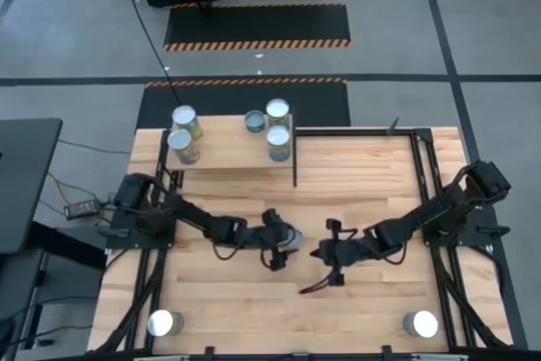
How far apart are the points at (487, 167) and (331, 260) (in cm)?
41.0
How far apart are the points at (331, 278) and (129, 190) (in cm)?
52.9
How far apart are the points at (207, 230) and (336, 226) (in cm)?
34.4
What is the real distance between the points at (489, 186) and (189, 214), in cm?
65.7
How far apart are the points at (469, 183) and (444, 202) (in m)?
0.093
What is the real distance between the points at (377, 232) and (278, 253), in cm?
29.7
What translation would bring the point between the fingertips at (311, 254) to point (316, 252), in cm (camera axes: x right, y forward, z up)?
1.3, -2.1, 1.1
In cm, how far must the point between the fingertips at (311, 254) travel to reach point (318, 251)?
3.6
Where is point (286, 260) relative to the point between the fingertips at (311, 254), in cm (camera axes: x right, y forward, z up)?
-7.3, -2.9, -1.0
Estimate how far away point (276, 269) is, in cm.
90.3
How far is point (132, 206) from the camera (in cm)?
67.7
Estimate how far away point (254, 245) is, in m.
0.809
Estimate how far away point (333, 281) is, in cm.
83.4
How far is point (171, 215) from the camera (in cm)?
70.4
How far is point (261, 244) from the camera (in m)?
0.806
